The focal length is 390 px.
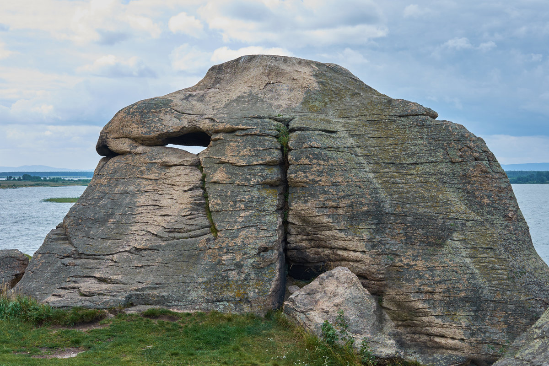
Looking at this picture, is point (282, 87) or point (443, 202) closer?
point (443, 202)

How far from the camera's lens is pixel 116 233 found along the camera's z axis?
50.0ft

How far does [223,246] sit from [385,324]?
6.37 meters

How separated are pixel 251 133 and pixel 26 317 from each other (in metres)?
10.4

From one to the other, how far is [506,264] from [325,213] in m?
6.41

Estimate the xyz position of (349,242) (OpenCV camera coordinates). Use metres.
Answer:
(2.80, 2.24, 14.46)

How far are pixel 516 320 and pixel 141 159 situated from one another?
15357 millimetres

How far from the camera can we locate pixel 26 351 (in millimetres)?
11117

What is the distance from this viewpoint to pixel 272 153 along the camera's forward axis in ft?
51.4

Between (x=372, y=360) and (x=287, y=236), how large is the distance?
5.83m

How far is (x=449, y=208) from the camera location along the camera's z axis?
14.2 metres

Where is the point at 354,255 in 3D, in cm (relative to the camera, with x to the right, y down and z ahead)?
(296, 267, 1430)

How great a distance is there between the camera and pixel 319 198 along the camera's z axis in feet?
49.1

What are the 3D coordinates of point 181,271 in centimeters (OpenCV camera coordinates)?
(-342, 327, 1418)

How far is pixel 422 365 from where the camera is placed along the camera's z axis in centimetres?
1246

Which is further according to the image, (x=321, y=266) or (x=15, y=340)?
(x=321, y=266)

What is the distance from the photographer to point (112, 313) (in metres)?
13.3

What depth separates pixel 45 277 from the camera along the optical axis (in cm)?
1456

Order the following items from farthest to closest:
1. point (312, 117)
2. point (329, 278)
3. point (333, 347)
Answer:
1. point (312, 117)
2. point (329, 278)
3. point (333, 347)

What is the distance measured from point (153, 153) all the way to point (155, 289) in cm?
607

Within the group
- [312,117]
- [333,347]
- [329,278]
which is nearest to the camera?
[333,347]

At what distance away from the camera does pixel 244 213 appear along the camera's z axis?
14.9 meters

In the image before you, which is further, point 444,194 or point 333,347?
point 444,194
